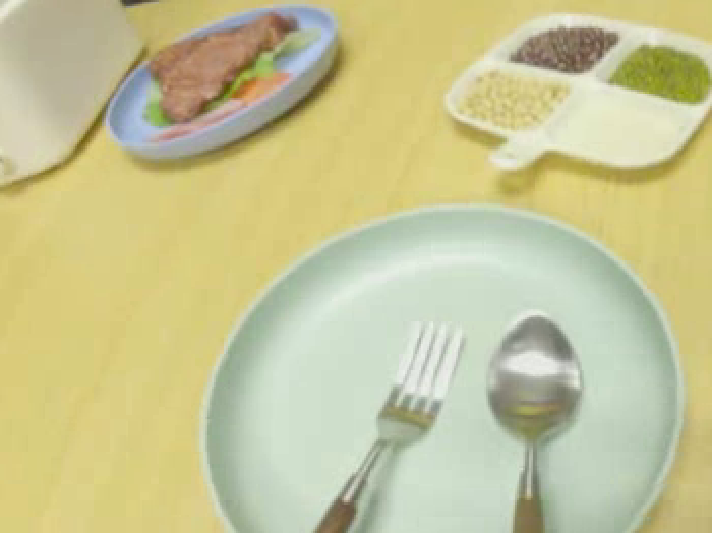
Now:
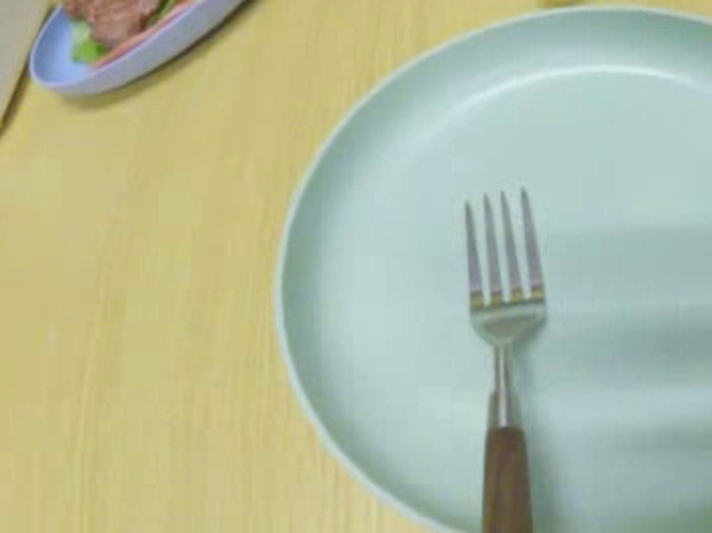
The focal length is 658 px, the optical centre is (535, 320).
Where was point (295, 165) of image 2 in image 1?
[266, 280]
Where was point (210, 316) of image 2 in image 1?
[170, 376]
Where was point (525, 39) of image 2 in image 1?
[451, 226]
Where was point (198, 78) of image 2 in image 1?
[226, 176]
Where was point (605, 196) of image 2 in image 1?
[459, 367]
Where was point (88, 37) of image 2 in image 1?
[159, 102]
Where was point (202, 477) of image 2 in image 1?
[127, 487]
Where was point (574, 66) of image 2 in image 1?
[485, 254]
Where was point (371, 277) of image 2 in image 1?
[280, 385]
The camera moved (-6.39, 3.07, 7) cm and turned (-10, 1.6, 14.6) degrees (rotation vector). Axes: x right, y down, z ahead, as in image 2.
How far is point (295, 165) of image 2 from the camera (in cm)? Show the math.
In image 1: (266, 280)
Lens distortion: too large to triangulate
Depth by eye: about 25.6 cm
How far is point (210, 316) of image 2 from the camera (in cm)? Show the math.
In image 1: (170, 376)
Lens distortion: too large to triangulate
Depth by eye: about 23.2 cm
